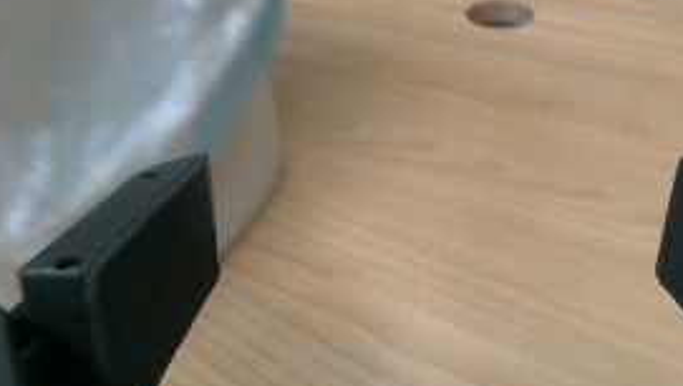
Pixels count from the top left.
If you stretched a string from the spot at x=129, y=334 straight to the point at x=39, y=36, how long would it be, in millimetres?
100
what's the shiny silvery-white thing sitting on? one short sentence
It is sitting on a light wooden surface.
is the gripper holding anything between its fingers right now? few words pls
No, nothing gripped.
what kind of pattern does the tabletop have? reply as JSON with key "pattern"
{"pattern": "wood grain"}
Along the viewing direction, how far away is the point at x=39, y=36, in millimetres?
137
